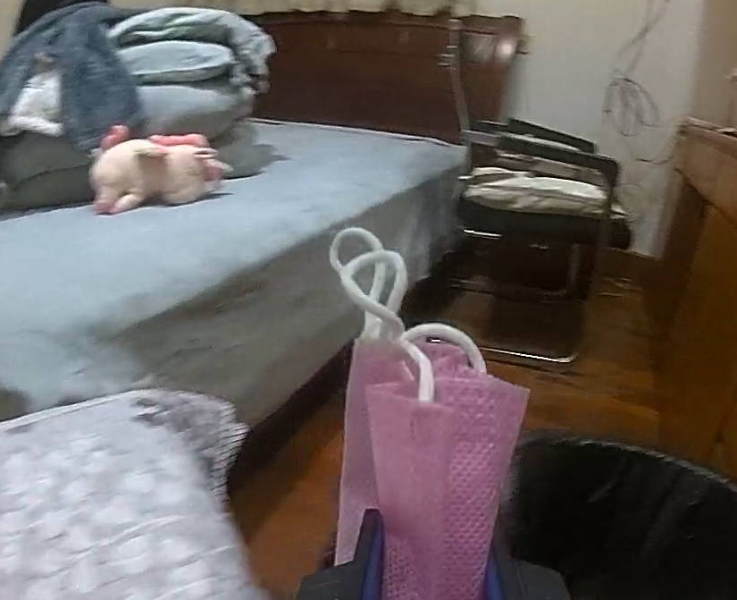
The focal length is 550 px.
Determine the distance from the point at (291,308) to the point at (572,90). Answer in cm. Just the number.
Answer: 167.0
In terms of distance to the camera, which is greater: the point at (376,448) or the point at (336,435)?
Answer: point at (336,435)
Relative to the camera, is the point at (481,580) farther off than the point at (572,90)?
Answer: no
I'd like the distance from the camera to the point at (291,308). Answer in cm. Just the number.
Answer: 103.1
the point at (134,67) further than 54 centimetres from cam
Answer: yes
